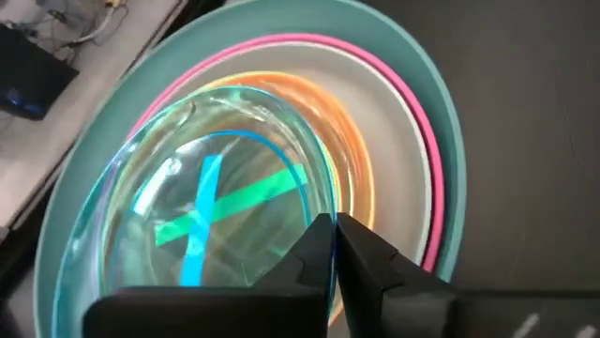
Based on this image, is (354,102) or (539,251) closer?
(539,251)

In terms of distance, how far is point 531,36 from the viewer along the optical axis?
0.169 metres

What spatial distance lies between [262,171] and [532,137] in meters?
0.137

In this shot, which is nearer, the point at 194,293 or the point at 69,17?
the point at 194,293

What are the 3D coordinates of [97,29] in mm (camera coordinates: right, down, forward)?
(-1076, -748, 1579)

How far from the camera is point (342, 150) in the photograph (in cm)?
15.9

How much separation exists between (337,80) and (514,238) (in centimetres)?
12.4

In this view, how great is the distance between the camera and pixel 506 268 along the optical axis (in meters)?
0.134

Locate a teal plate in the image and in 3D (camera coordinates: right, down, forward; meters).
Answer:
(426, 104), at (0.061, -0.033, 0.149)

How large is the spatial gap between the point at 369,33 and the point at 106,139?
21.0 cm

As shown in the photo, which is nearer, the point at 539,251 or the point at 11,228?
the point at 539,251

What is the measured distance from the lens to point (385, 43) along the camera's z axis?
0.552 ft

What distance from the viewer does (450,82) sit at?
0.178 meters

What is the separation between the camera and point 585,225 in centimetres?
12.9

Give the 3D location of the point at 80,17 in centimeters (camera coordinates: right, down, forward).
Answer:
(-114.0, -79.1, 153.8)

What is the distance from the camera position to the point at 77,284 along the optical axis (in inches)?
6.98

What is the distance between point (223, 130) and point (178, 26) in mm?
154

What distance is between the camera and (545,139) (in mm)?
148
